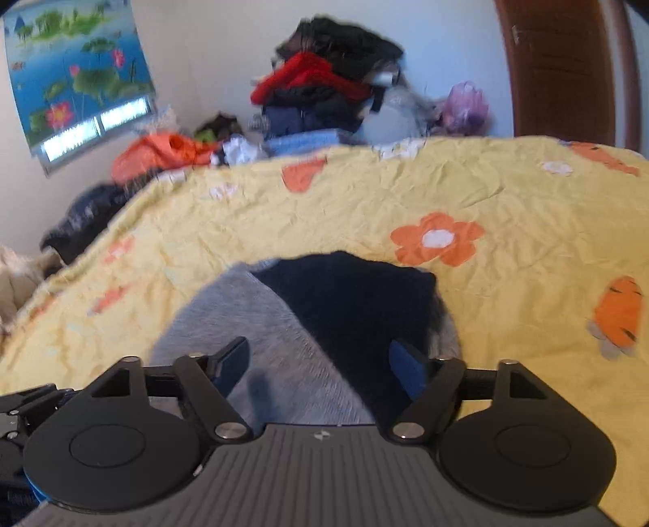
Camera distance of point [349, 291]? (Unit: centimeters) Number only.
20

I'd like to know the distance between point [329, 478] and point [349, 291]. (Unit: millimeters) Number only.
162

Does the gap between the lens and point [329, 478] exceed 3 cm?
Yes

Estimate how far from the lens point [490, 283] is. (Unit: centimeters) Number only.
22

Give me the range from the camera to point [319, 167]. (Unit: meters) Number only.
0.53

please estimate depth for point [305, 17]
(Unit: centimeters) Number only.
168

